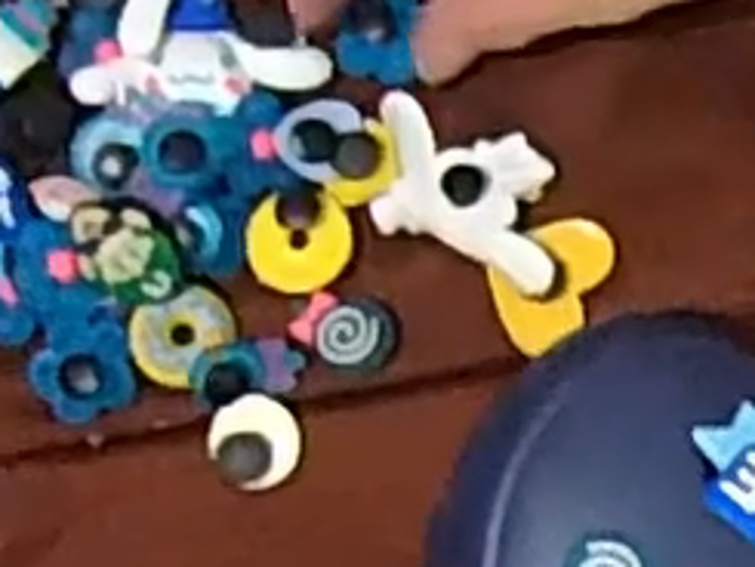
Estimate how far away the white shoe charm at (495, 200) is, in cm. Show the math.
Edges: (369, 205), (557, 272)
Actual size ≈ 4.6 cm
Apparent size = √((557 - 369)² + (272 - 205)²) = 200 px
Focal length ≈ 1800 px
Depth = focal length × actual size / apparent size = 1800 × 4.6 / 200 = 41.4 cm
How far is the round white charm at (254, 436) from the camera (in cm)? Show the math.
Edges: (254, 392), (254, 493)
Actual size ≈ 2.3 cm
Apparent size = 493 - 392 = 101 px
Depth = focal length × actual size / apparent size = 1800 × 2.3 / 101 = 41.0 cm
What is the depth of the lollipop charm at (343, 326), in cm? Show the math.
Edges: (287, 326), (399, 341)
Actual size ≈ 2.6 cm
Apparent size = √((399 - 287)² + (341 - 326)²) = 113 px
Depth = focal length × actual size / apparent size = 1800 × 2.6 / 113 = 41.4 cm
